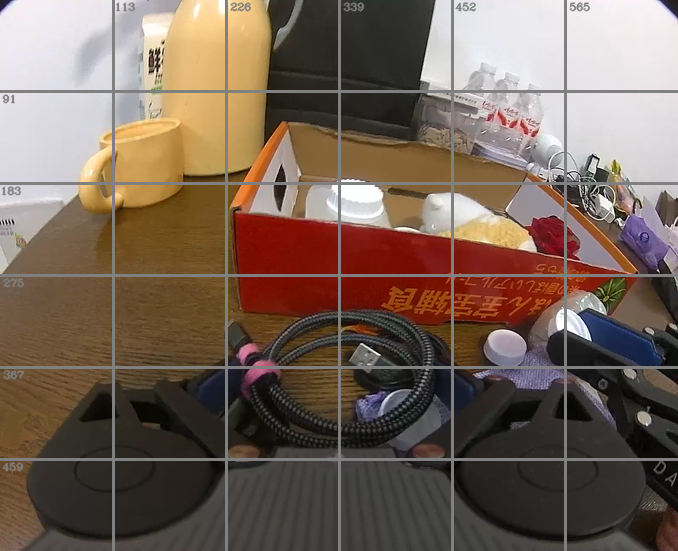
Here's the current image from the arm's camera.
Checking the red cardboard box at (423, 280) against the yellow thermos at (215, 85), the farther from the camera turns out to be the yellow thermos.
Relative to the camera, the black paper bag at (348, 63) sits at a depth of 40cm.
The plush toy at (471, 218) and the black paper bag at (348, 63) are 34cm apart.
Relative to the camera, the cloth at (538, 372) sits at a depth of 17cm.
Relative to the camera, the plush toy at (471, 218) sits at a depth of 24cm.
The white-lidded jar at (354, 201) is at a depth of 21cm.
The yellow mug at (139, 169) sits 26cm from the camera.
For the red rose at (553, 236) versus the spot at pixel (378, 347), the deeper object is the red rose at (553, 236).
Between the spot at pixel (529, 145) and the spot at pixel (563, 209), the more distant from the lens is the spot at pixel (529, 145).
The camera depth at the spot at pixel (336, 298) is 18cm.
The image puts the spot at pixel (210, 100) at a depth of 29cm.
